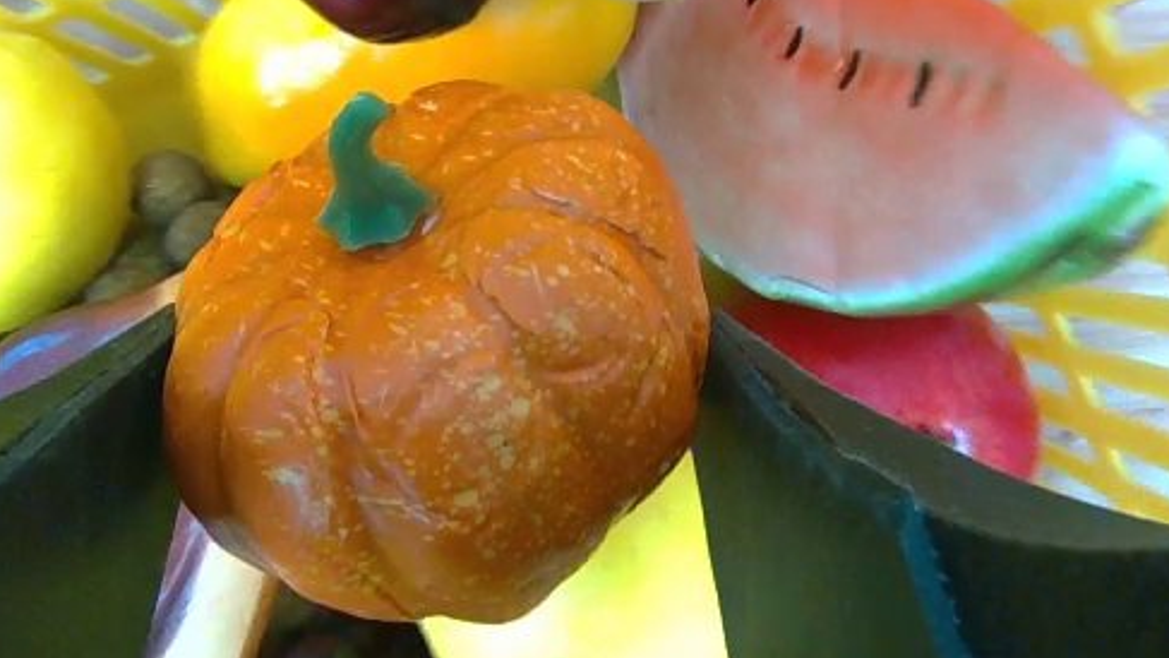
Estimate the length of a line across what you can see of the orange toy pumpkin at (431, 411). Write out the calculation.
Real span ≈ 7.4 cm
Endpoints: (413, 617), (462, 81)
Span in the image = √((462 − 413)² + (617 − 81)²) = 538 px
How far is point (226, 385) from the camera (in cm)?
10.9
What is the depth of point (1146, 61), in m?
0.141
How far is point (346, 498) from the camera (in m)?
0.102
